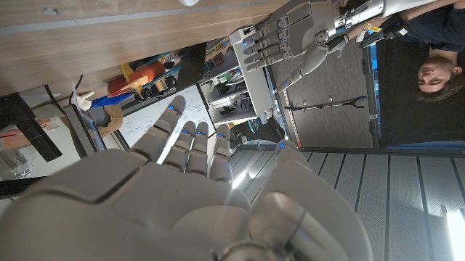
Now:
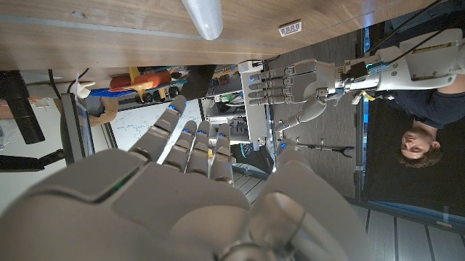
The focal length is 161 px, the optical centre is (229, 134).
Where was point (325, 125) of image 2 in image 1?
[332, 80]
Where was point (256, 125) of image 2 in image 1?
[259, 95]
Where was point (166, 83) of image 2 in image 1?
[161, 74]
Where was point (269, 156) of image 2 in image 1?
[278, 127]
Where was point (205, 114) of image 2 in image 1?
[207, 100]
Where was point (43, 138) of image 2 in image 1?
[60, 153]
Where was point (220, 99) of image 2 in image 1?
[218, 81]
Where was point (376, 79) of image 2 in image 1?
[380, 3]
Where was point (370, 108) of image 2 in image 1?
[378, 51]
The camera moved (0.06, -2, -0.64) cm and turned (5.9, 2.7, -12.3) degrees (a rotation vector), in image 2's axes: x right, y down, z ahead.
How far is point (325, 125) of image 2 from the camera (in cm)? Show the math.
Same point in image 1: (332, 80)
Lens distortion: small
With the camera's turn undone = (332, 80) rotated by (-5.9, -2.7, 12.3) degrees = (326, 120)
Parallax in y = 120 - 125 = -5 px, too small to triangulate
Depth by eye ≈ 170.6 cm
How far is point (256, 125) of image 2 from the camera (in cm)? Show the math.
Same point in image 1: (259, 95)
Lens distortion: small
With the camera's turn undone = (259, 95) rotated by (-5.9, -2.7, 12.3) degrees = (256, 119)
Parallax in y = 119 - 125 = -6 px, too small to triangulate
Depth by eye ≈ 191.2 cm
